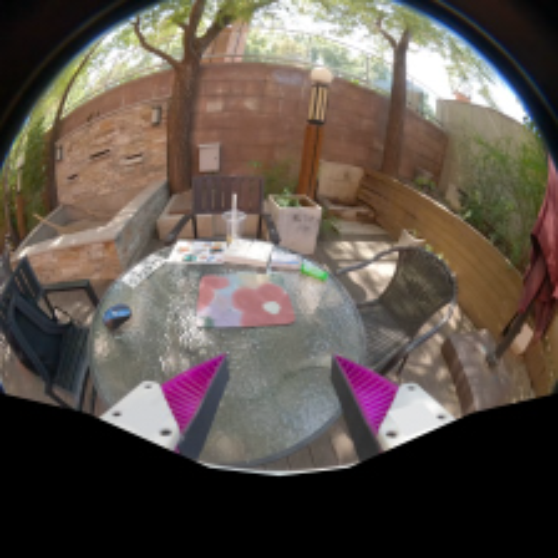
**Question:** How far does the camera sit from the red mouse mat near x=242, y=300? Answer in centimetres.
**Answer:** about 59.8 centimetres

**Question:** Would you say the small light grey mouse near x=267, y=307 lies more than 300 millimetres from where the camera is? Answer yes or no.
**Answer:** yes

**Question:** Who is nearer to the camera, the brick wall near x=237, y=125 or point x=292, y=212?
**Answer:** point x=292, y=212

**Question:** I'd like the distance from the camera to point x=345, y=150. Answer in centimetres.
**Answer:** about 321.5 centimetres

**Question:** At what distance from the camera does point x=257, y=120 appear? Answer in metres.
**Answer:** about 2.700 metres

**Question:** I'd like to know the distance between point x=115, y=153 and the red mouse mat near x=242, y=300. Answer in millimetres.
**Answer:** about 3551 millimetres

